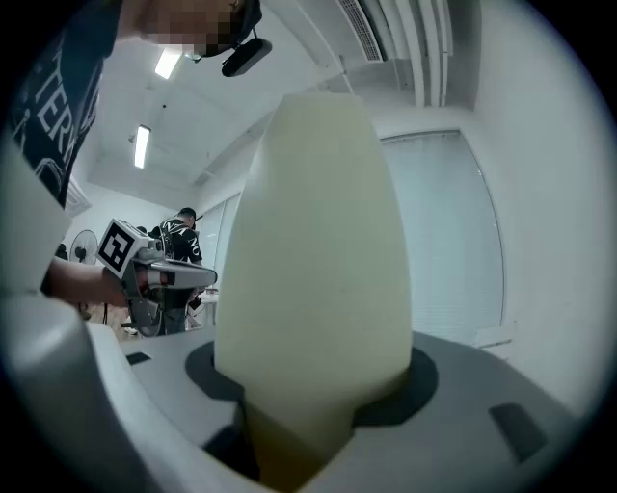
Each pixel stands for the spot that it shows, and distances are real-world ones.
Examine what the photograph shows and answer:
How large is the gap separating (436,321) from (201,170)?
4.477 meters

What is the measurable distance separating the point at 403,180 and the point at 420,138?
511 mm

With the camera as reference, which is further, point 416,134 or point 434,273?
point 416,134

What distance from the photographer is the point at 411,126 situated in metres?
0.979

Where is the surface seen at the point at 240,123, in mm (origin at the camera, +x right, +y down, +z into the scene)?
(-1113, -1972, 1805)

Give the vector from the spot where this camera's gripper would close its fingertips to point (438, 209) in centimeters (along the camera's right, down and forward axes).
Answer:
(90.2, -30.8, 70.0)

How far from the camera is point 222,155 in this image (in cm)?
242.4

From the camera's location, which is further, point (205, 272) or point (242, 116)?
point (242, 116)

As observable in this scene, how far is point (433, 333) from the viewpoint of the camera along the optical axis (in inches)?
26.41

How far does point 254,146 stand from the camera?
2.196 metres

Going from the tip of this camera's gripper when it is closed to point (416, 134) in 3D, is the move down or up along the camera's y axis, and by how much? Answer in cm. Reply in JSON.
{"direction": "up", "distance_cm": 106.0}

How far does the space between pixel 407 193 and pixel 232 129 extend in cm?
271.6

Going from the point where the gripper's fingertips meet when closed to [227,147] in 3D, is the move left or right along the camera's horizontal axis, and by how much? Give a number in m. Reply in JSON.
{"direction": "left", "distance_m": 1.580}

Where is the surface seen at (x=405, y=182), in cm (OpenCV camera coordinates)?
(73.8, -49.1, 95.5)

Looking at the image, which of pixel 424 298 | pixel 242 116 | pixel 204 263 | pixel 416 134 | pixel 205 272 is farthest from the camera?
pixel 204 263

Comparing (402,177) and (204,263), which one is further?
(204,263)

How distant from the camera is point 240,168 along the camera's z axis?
2.246 metres

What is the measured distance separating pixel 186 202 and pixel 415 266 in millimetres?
4595

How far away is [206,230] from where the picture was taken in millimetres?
2470

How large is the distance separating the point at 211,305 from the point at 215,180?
2722mm

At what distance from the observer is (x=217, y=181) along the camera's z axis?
2687 millimetres

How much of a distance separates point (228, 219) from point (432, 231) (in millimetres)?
2486

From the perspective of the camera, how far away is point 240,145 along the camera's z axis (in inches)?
90.06

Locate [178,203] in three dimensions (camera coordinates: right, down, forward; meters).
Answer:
(-3.276, -1.060, 2.847)

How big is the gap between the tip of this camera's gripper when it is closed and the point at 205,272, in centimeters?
19.5

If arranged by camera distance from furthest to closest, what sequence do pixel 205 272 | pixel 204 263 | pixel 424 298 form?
pixel 204 263, pixel 424 298, pixel 205 272

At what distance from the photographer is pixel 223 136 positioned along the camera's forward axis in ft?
6.474
